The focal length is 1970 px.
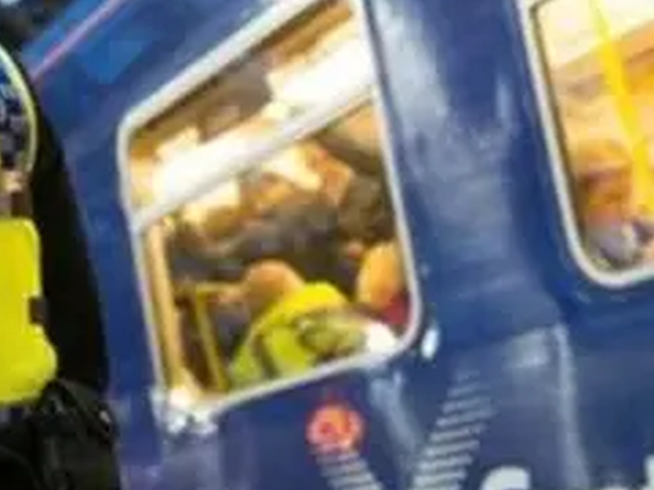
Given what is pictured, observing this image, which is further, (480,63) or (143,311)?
(143,311)

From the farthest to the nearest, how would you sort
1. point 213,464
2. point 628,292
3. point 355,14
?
1. point 213,464
2. point 355,14
3. point 628,292

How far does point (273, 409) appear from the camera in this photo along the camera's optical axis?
15.5 ft

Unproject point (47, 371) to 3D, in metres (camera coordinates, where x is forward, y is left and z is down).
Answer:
(2.07, 0.30, 0.13)

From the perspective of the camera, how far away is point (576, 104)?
3620 millimetres

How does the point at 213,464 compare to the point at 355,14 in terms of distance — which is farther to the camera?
the point at 213,464

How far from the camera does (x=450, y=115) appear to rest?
153 inches

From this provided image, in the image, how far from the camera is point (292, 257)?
4.76 meters

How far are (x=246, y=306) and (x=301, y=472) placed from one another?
0.52 meters

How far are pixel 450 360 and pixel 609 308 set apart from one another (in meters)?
0.53

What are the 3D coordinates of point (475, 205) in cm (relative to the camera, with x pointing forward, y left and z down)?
(385, -29, -8)

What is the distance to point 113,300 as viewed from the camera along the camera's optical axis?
5558mm

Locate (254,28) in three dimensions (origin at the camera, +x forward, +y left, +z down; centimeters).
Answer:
(460, 17, -51)

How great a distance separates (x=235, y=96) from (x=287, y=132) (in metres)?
0.31

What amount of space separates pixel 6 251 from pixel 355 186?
2.32 m

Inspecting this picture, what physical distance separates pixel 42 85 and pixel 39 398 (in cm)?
415

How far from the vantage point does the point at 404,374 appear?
163 inches

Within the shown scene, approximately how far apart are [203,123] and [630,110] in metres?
1.64

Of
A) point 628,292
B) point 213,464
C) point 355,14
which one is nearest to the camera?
point 628,292

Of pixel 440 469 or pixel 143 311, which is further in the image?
pixel 143 311

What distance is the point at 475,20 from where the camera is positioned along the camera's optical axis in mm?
3785

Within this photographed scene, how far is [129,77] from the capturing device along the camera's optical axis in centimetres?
533

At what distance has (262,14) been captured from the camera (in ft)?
15.0
